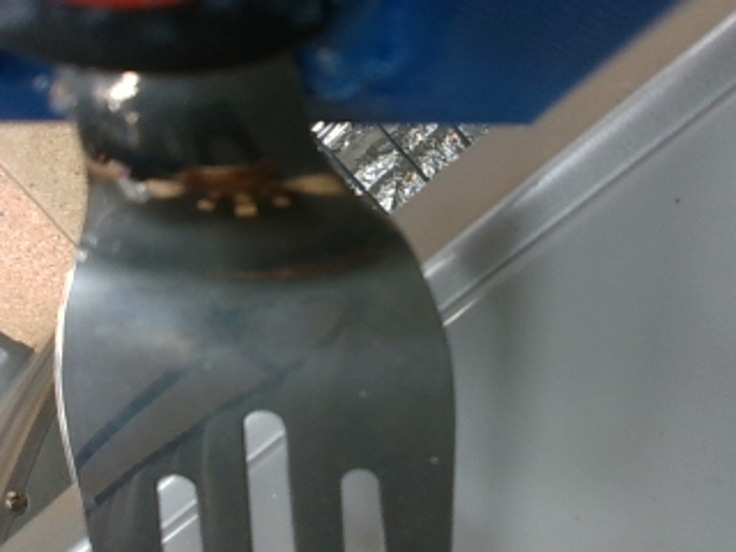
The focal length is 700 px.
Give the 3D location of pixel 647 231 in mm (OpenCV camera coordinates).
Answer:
(46, -7, 120)

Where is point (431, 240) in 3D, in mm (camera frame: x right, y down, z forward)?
(9, -6, 126)

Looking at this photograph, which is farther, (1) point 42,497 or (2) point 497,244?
(1) point 42,497

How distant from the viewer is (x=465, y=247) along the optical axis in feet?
0.407

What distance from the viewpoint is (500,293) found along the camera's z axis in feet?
0.414

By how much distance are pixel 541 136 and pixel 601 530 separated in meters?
0.081

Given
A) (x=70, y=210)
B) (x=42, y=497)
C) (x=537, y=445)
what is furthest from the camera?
(x=70, y=210)

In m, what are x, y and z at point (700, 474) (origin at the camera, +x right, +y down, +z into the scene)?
(0.062, 0.039, 0.138)

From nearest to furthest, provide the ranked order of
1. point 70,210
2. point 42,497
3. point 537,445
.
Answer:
point 537,445 → point 42,497 → point 70,210

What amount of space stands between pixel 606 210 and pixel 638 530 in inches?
2.69

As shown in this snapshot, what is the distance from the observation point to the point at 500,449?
0.453 ft

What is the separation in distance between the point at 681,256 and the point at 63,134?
338 millimetres

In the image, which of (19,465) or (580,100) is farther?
(19,465)

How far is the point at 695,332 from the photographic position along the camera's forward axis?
0.127 metres

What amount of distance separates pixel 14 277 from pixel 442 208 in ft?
1.167

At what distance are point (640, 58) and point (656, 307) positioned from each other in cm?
4.3

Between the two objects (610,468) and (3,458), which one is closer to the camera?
(610,468)

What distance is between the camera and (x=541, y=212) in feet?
0.396

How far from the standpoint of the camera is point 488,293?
0.126 metres

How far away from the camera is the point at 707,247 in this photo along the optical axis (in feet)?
0.396

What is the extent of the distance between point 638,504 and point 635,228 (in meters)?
0.058

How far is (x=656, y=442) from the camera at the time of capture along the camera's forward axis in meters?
0.136

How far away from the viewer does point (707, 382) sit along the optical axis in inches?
5.13
